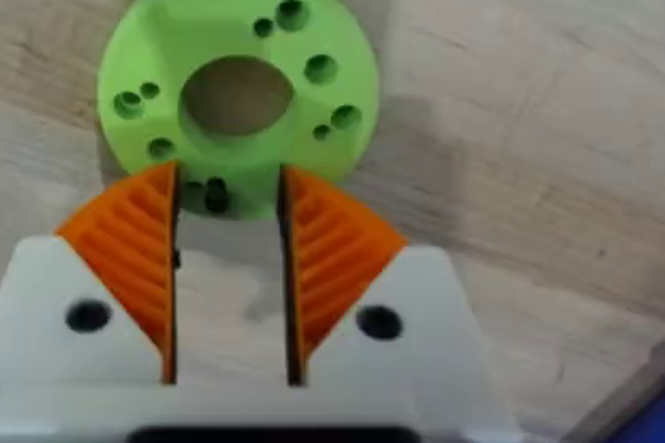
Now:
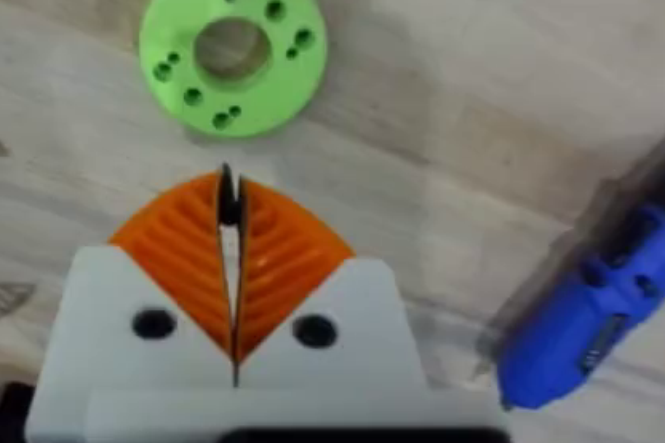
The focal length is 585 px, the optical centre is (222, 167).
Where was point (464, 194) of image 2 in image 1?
[540, 293]
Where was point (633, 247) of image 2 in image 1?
out of view
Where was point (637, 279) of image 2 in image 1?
out of view
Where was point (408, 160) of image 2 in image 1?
[466, 254]
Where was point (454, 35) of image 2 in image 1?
[541, 93]
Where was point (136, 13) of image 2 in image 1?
[80, 73]
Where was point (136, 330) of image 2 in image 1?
on the gripper
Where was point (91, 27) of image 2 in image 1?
[17, 93]
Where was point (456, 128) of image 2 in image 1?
[535, 214]
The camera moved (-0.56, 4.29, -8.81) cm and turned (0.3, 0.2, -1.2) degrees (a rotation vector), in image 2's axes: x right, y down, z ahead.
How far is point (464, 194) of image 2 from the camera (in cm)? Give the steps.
Same point in image 1: (540, 293)
Lens distortion: small
Without the rotation = (540, 293) rotated by (-0.3, -0.2, 1.2) degrees = (535, 303)
Shift in y = 303 - 194 = 109 px
Pixels from centre = 303 - 167 = 136 px
Depth = (focal length × move down - pixels from centre × move ahead) / shift = (585 × 4.29 - 136 × (-8.81)) / 109 = (2509.65 - (-1198.16)) / 109 = 3707.81 / 109 = 34.0 cm
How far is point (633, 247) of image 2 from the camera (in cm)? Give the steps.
Same point in image 1: out of view, so can't triangulate
Depth ≈ 32.5 cm
